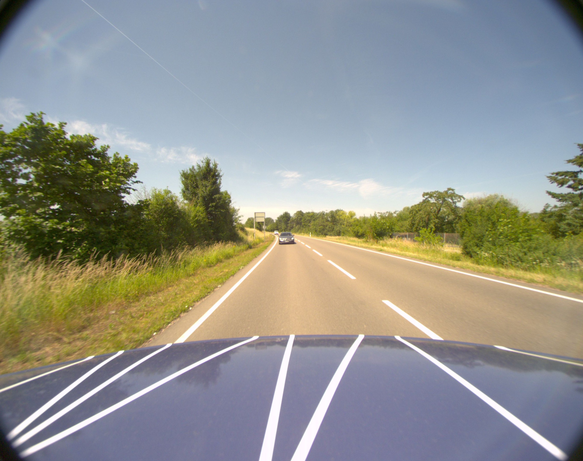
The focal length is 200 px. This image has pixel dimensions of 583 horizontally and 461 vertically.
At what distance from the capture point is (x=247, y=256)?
46.9 ft

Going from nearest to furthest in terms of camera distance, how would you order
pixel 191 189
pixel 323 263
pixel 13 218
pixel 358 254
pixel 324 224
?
pixel 13 218, pixel 323 263, pixel 358 254, pixel 191 189, pixel 324 224

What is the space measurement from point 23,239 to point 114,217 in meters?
2.42

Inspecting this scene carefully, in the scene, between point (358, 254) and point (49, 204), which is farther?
point (358, 254)

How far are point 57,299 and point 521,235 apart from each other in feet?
51.4

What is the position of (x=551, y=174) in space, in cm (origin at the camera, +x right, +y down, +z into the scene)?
(3500, -789, 2766)

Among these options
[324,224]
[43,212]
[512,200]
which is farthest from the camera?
[324,224]

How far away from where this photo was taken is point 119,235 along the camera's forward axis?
7.65 m

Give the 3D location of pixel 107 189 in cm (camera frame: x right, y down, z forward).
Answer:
(-605, -141, 669)

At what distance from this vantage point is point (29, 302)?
402cm

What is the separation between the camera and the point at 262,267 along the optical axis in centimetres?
962

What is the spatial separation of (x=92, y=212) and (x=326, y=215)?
64596 millimetres

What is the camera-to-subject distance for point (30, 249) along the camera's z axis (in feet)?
17.0

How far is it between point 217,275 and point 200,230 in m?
8.20

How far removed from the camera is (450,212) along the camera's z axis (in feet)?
83.0

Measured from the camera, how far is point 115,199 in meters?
7.64

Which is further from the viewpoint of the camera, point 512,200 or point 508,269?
point 512,200

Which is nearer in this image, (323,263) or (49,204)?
(49,204)

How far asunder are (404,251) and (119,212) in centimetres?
1642

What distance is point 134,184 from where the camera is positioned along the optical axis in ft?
26.7

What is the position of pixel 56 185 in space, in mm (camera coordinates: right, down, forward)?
(-6940, -1392, 6022)

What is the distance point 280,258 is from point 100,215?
27.4 feet

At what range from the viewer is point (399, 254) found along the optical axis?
1216cm
